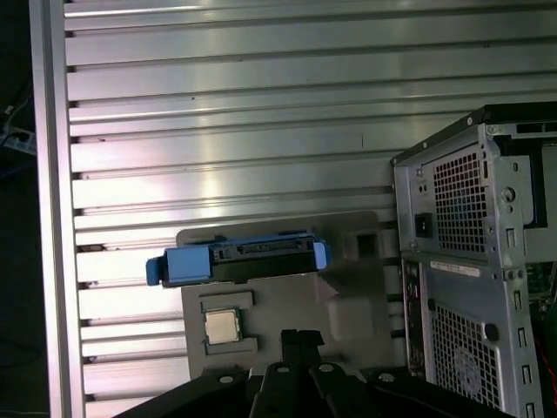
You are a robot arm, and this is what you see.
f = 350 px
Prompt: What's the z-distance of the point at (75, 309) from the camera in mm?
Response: The camera is 369mm from the point at (75, 309).

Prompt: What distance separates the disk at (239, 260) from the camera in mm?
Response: It's roughly 222mm from the lens.

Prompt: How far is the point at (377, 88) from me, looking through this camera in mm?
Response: Maybe 389mm.

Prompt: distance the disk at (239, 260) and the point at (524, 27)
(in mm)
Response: My estimate is 433mm.

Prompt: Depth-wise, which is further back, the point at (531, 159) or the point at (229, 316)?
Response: The point at (229, 316).

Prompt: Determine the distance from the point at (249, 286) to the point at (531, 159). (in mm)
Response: They're about 266mm apart.

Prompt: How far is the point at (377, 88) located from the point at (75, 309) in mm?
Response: Just about 412mm.

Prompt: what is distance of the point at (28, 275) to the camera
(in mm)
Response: 1174mm.

